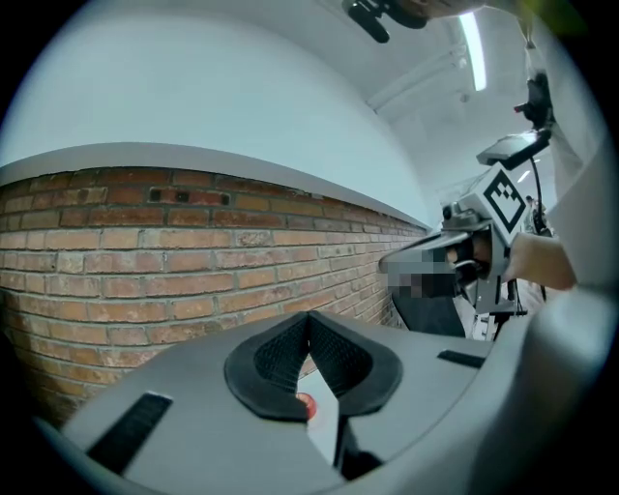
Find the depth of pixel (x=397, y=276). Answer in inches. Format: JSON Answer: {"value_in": 5.8}
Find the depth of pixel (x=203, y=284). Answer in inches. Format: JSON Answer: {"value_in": 12.1}
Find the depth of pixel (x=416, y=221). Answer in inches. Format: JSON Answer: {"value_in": 52.0}
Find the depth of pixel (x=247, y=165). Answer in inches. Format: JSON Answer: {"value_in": 12.6}
